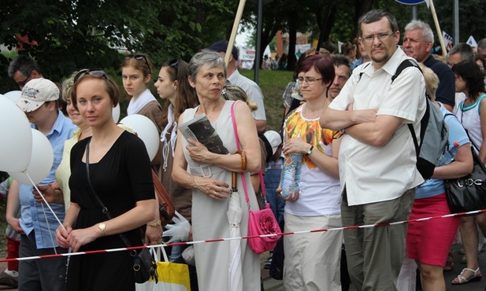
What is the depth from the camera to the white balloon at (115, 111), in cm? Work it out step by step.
Opposite edges: (117, 104), (117, 122)
Actual size across the view ≈ 15.6 cm
Size in the image = 122 − 104 = 18 px
Focal length ≈ 760 px
Distance from the camera = focal length × actual size / size in the image = 760 × 15.6 / 18 = 658.7 cm
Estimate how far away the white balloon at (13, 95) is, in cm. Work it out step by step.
Opposite edges: (3, 94), (21, 94)
Actual size across the view ≈ 15.9 cm
Size in the image = 21 − 3 = 18 px
Distance from the camera = focal length × actual size / size in the image = 760 × 15.9 / 18 = 671.3 cm
